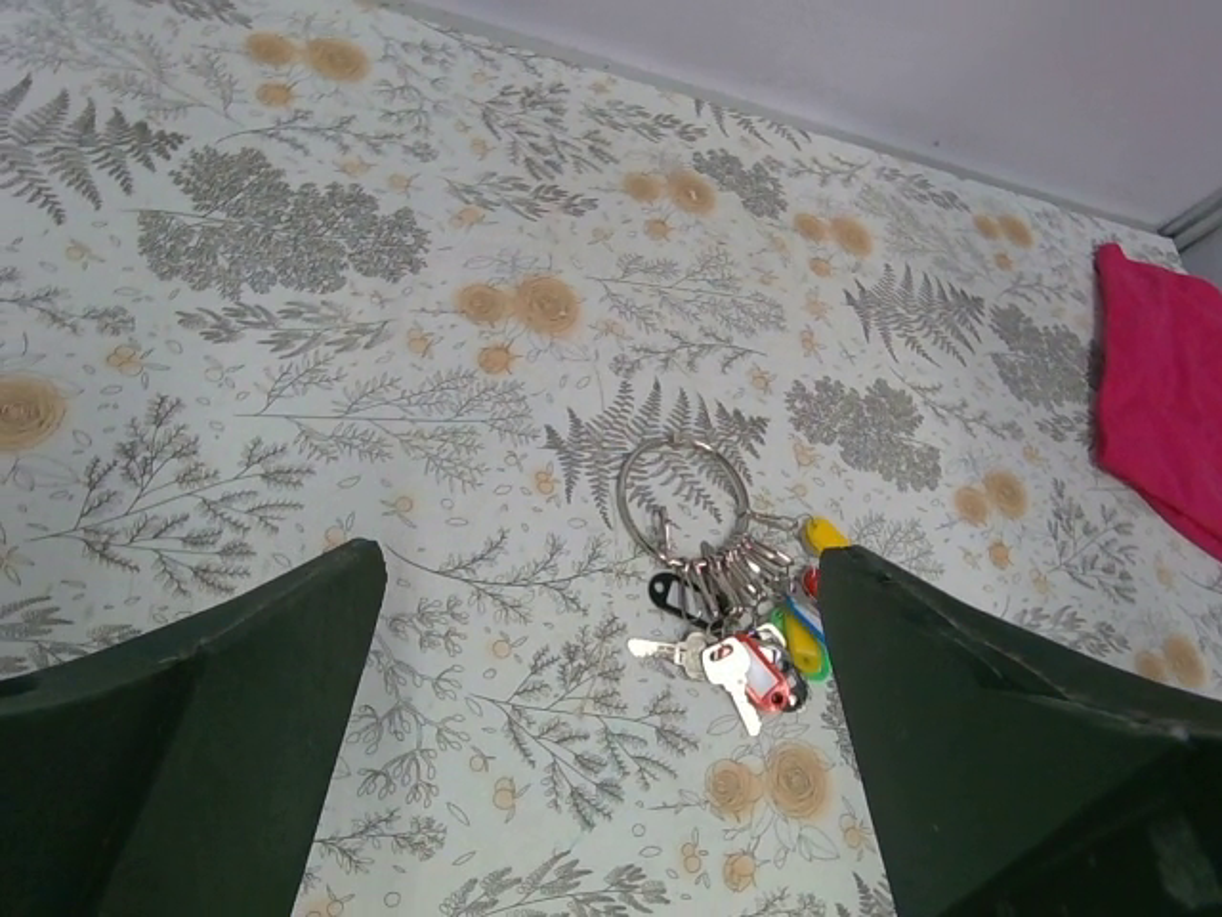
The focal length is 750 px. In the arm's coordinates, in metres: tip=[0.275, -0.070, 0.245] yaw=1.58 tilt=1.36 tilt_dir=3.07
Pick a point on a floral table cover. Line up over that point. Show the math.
Floral table cover: pixel (358, 268)
Where the gripper would land: (418, 723)
Offset right in the picture ≈ -0.064 m
Offset up in the picture ≈ 0.248 m
Picture right, in the arm's axes = (cos(yaw), sin(yaw)) = (cos(1.58), sin(1.58)) = (-0.009, 1.000)
Picture up, in the arm's axes = (-sin(yaw), cos(yaw)) = (-1.000, -0.009)
Move = offset right × picture right + offset up × picture up = -0.064 × (-0.009, 1.000) + 0.248 × (-1.000, -0.009) = (-0.247, -0.066) m
New position = tip + move = (0.275, -0.070) + (-0.247, -0.066) = (0.028, -0.136) m
Distance to move = √((-0.247)² + (-0.066)²) = 0.256 m
Lined up before moving (within 0.02 m)? 0.256 ≥ 0.02, so no
